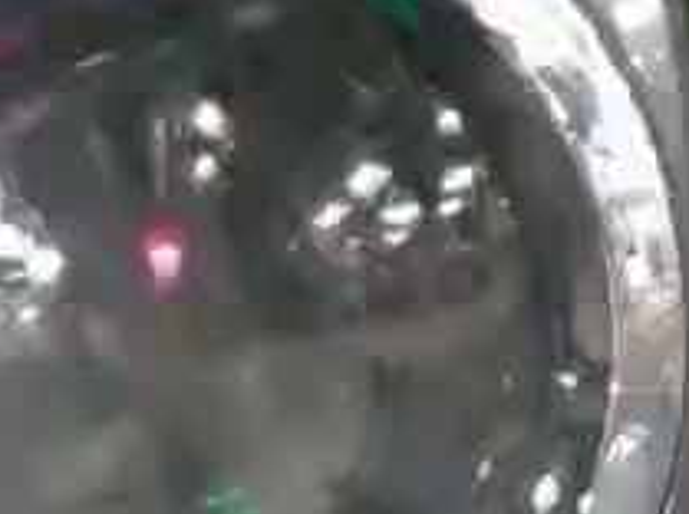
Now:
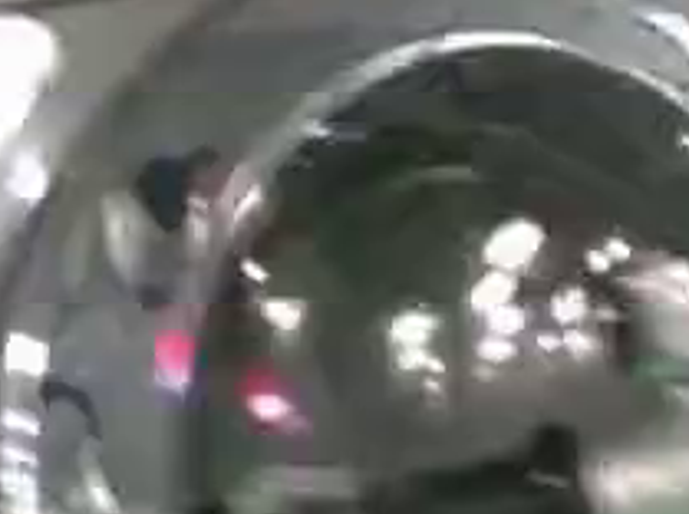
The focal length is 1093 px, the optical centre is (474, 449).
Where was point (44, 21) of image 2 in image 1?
out of view
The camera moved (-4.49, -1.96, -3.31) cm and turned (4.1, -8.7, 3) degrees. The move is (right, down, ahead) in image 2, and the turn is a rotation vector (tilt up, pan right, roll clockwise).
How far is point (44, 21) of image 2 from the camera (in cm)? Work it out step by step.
Same point in image 1: out of view, so can't triangulate
Depth ≈ 57.5 cm
